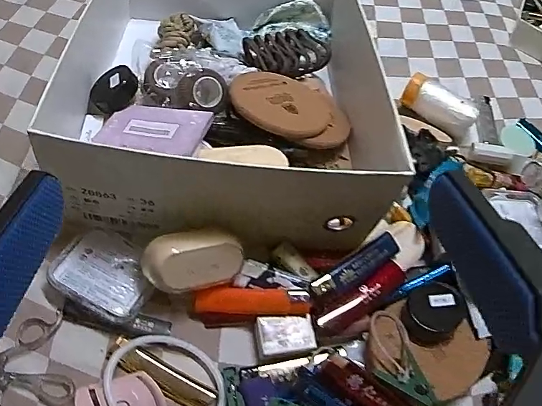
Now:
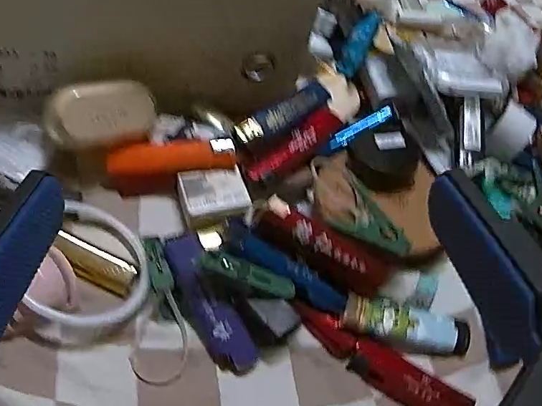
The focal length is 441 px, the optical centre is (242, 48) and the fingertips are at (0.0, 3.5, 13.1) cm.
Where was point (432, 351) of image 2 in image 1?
out of view
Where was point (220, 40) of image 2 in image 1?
[307, 204]
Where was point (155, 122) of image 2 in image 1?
[242, 267]
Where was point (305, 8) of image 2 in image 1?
[391, 188]
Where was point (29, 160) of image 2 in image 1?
[124, 290]
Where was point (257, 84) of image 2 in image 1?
[337, 233]
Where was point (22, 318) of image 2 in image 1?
out of view
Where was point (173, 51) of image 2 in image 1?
[264, 211]
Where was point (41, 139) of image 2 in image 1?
[136, 272]
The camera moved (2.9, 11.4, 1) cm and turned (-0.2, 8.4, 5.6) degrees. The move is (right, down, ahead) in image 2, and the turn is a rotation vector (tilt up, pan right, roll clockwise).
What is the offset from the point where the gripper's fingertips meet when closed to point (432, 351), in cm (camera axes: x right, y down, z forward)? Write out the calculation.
Match in image 1: out of view, so can't triangulate
Estimated depth: about 18.6 cm
Right of the camera: about 10.7 cm
Down from the camera: about 17.0 cm
From the fingertips = (right, down, depth) - fingertips = (10.7, 17.0, 18.6) - (0.0, 3.5, 13.1) = (10.7, 13.5, 5.5) cm
If I closed now, would that point be between the fingertips? no
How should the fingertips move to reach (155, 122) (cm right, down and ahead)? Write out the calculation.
Match in image 1: (242, 267)
Lens distortion: too large to triangulate
Estimated depth: about 28.3 cm
Right of the camera: about -5.7 cm
Down from the camera: about 4.9 cm
From the fingertips = (right, down, depth) - fingertips = (-5.7, 4.9, 28.3) - (0.0, 3.5, 13.1) = (-5.7, 1.4, 15.2) cm
If I closed now, would that point be between the fingertips? no
